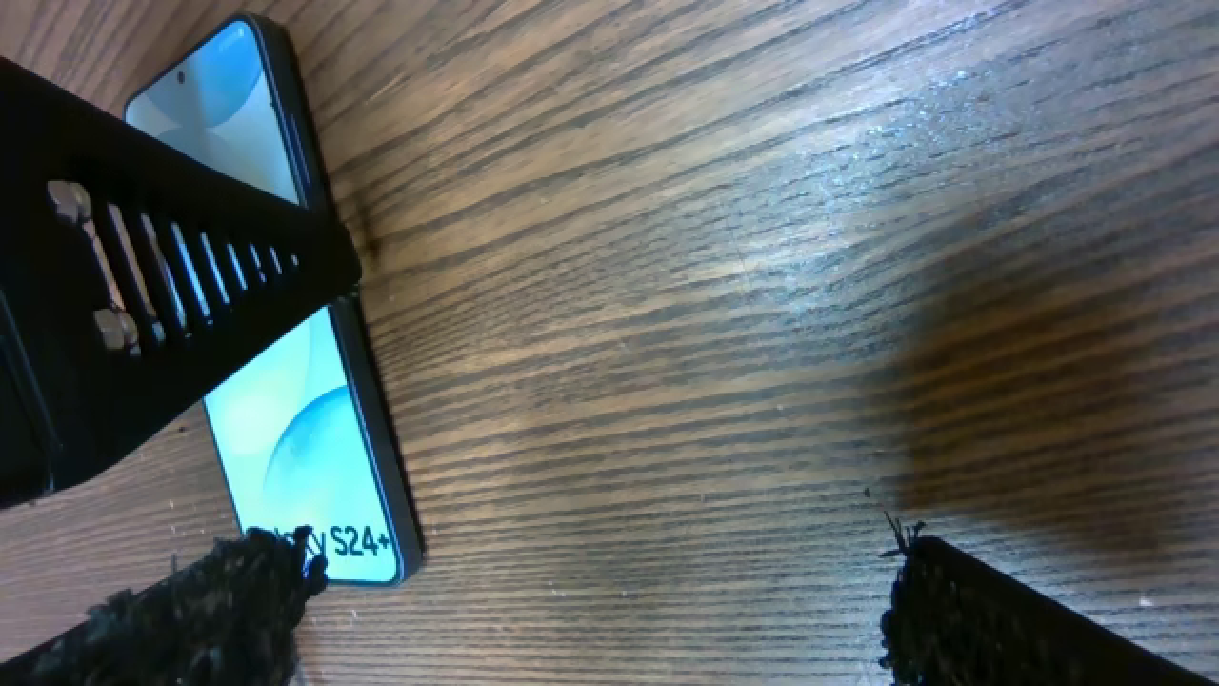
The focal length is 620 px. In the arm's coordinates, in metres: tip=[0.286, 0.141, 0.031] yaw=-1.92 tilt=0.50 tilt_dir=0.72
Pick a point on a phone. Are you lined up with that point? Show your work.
Phone: pixel (298, 420)
Going straight down, the gripper lands at: (687, 473)
Gap right in the picture ≈ -0.115 m
Gap up in the picture ≈ -0.005 m, ignoring height (the point only appears above the landing spot because of the viewpoint)
Picture right, in the arm's axes = (cos(yaw), sin(yaw)) = (cos(-1.92), sin(-1.92)) = (-0.342, -0.940)
Picture up, in the arm's axes = (-sin(yaw), cos(yaw)) = (0.940, -0.342)
Move = gap right × picture right + gap up × picture up = -0.115 × (-0.342, -0.940) + (-0.005) × (0.940, -0.342) = (0.035, 0.110) m
Goal = tip + move = (0.286, 0.141) + (0.035, 0.110) = (0.321, 0.251) m
Length of the move = √(0.035² + 0.110²) = 0.115 m
Lined up (within 0.02 m)? 0.115 ≥ 0.02, so no
